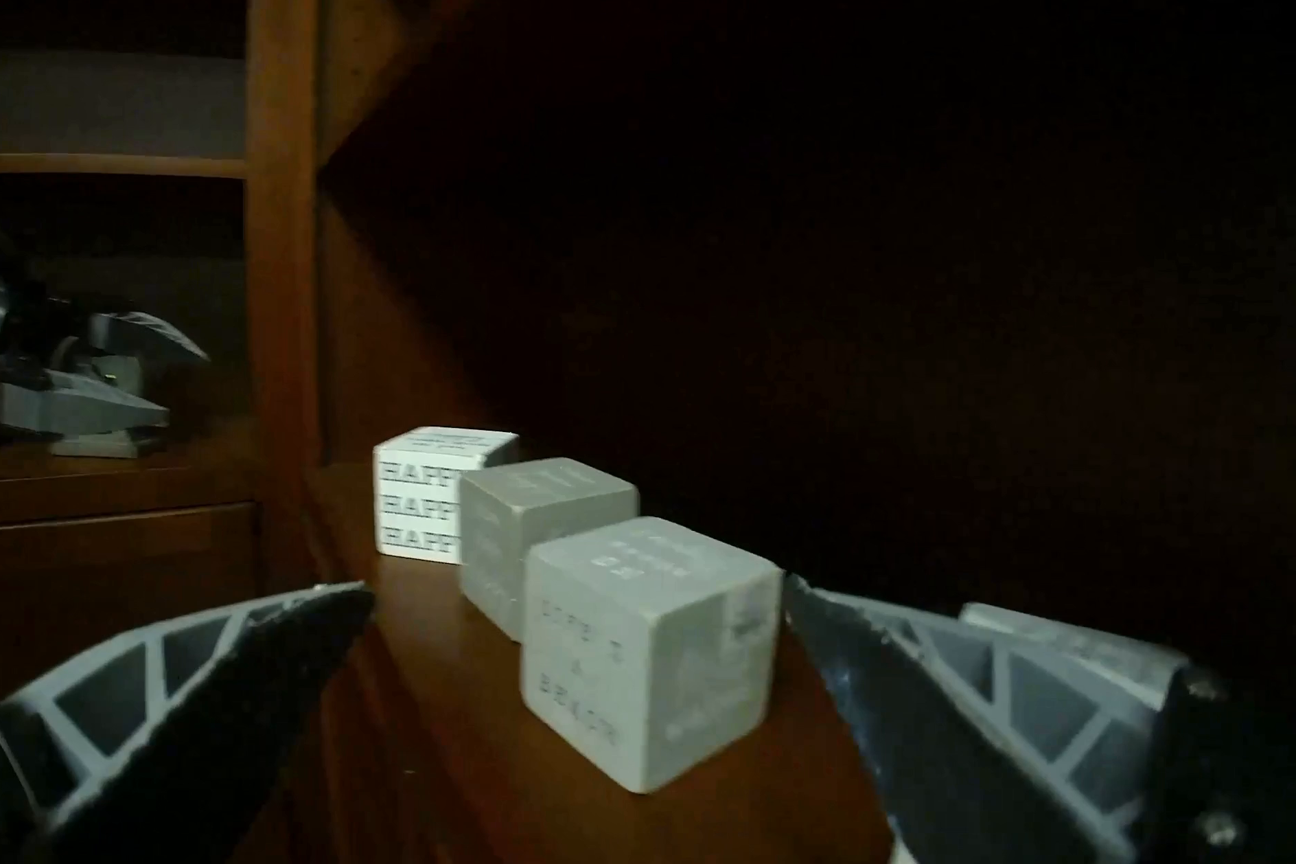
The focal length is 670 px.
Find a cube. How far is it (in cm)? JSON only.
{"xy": [648, 618], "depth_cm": 22.2}
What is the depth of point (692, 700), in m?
0.242
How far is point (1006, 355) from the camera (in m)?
0.334
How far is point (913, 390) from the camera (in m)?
0.387
